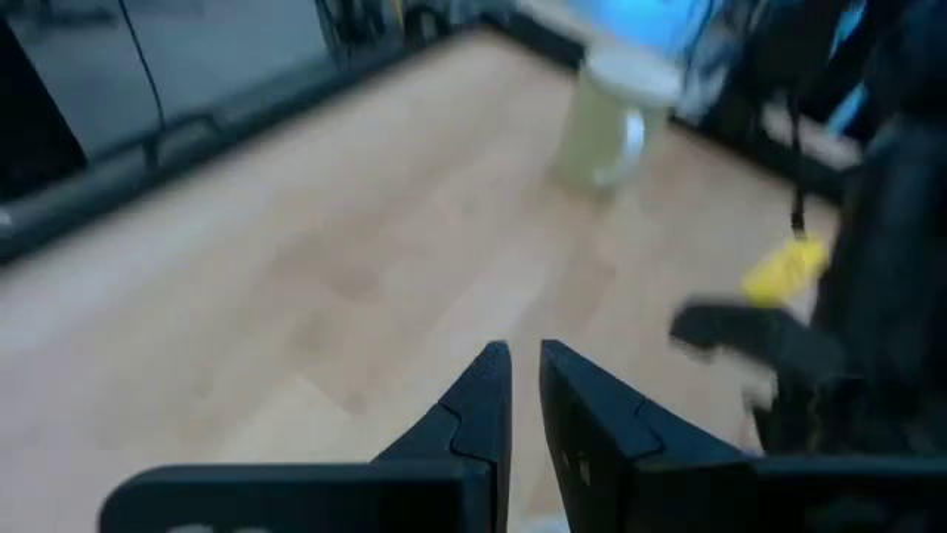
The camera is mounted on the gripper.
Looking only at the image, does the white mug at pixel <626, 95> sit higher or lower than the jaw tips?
In the image, the white mug at pixel <626, 95> appears higher than the jaw tips.

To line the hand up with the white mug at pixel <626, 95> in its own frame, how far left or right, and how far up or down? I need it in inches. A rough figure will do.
Move the gripper 5 inches to the right and 2 inches up.

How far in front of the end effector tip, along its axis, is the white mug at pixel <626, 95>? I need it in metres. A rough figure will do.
About 0.34 metres along the axis.

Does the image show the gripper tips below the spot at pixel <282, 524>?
No.

